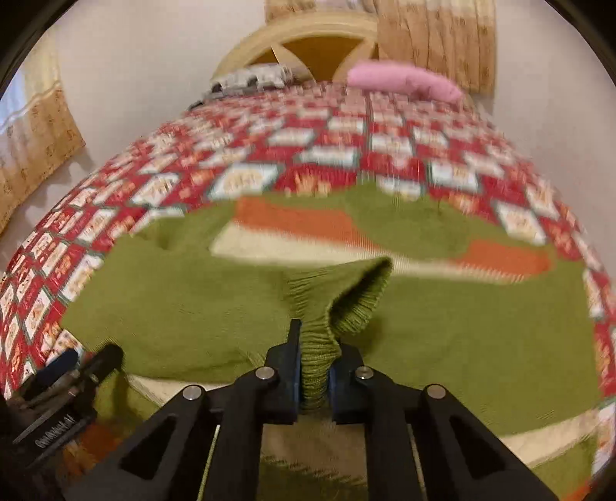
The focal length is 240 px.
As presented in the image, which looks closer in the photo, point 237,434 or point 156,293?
point 237,434

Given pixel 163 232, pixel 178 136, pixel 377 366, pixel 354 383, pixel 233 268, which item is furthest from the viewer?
pixel 178 136

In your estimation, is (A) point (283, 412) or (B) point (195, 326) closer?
(A) point (283, 412)

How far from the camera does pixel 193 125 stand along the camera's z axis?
649mm

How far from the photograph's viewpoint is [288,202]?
9.01 inches

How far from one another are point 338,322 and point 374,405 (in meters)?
0.06

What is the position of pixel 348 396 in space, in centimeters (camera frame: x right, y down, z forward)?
(1.3, 4.5, 7.2)

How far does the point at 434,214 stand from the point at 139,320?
27.7 cm

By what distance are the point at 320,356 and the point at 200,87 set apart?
211.1 centimetres

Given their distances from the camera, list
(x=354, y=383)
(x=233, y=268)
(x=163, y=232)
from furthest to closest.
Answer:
(x=163, y=232)
(x=233, y=268)
(x=354, y=383)

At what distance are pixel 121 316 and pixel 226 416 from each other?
0.504 feet

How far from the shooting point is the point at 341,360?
3.58 inches

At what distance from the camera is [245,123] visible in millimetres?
519

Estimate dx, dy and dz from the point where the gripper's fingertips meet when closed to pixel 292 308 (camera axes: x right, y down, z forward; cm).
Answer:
(-1.2, -1.0, 1.7)

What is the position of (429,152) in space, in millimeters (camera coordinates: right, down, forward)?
(207, -197, 339)

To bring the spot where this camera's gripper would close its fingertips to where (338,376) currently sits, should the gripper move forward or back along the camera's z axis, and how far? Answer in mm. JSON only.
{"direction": "back", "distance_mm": 47}

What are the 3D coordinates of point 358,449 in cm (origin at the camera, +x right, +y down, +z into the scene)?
(2.5, 9.2, 9.1)

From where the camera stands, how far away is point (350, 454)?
0.293 feet

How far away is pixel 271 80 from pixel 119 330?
1.31m

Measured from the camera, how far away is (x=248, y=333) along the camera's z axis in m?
0.14

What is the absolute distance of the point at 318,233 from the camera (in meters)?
0.20

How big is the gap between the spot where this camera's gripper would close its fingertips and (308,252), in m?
0.07

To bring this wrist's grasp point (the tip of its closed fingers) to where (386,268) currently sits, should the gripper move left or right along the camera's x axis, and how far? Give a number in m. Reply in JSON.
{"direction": "right", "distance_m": 0.040}

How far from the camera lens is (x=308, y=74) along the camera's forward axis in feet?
3.75

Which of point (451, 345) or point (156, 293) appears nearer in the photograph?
point (451, 345)

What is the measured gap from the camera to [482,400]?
0.10 m

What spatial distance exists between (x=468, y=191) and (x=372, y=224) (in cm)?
17.1
